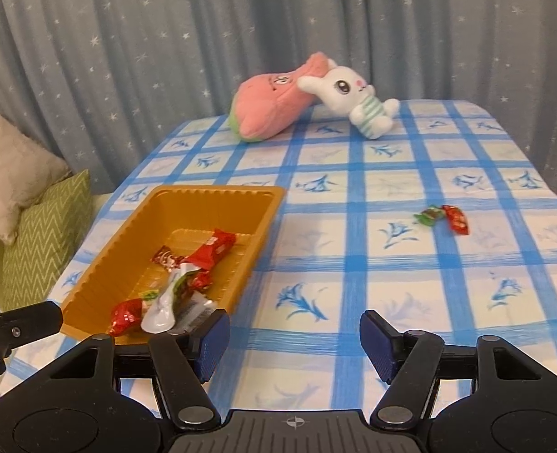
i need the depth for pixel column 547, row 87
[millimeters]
681 mm
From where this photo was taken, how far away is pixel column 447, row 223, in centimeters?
42.0 cm
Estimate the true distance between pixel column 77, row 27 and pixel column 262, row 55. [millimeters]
592 mm
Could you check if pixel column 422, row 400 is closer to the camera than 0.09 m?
yep
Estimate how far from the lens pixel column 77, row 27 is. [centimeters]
76.6 cm
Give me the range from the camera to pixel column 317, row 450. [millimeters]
47 mm
